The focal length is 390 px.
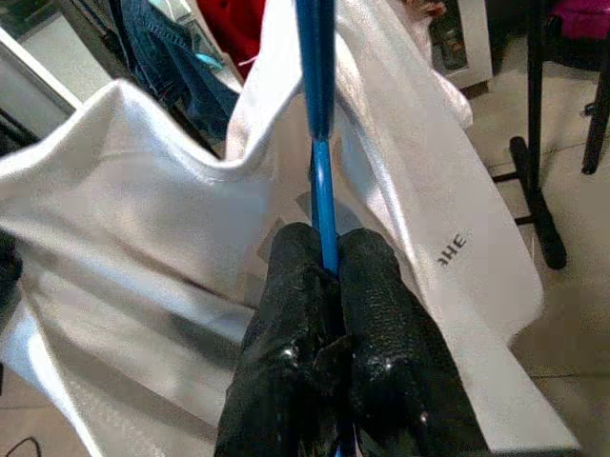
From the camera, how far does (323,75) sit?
71 millimetres

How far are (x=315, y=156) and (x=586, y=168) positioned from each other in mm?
1063

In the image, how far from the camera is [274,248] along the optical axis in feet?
0.287

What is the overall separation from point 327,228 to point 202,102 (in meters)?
0.715

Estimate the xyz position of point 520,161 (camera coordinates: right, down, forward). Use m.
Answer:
(0.534, -0.154, 0.950)

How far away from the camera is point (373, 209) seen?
140 mm

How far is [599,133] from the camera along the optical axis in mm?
803

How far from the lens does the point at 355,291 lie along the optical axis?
0.222 feet

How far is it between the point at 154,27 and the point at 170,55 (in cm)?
4.9

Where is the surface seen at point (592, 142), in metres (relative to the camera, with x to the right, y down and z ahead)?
(0.619, -0.176, 0.826)

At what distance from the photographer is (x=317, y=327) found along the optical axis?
61 mm

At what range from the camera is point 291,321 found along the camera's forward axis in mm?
61

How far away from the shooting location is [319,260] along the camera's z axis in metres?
0.078

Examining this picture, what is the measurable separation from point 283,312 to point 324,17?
0.049 m

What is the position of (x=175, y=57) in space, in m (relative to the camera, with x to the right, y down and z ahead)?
(-0.227, -0.287, 0.657)

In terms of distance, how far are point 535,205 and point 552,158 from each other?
0.173 metres

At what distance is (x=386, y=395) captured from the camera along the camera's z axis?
0.177 ft
